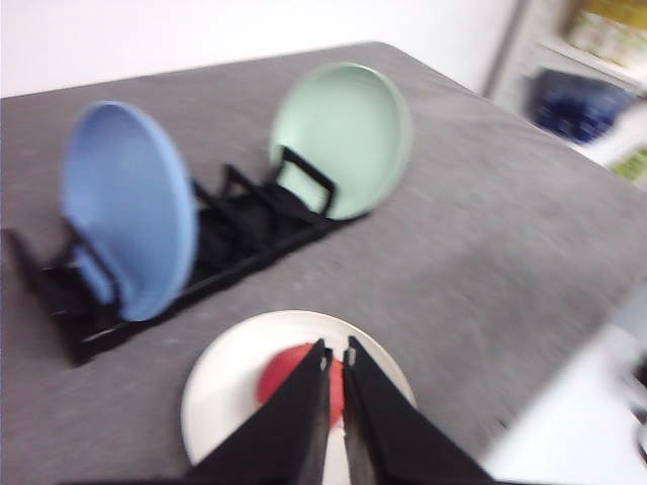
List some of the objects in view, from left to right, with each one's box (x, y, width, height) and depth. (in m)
1. black dish rack: [3, 147, 355, 218]; 0.570 m
2. blue plate: [62, 102, 136, 219]; 0.457 m
3. white plate: [181, 310, 234, 175]; 0.415 m
4. light green plate: [269, 64, 143, 155]; 0.618 m
5. dark blue object: [532, 70, 104, 73]; 1.661 m

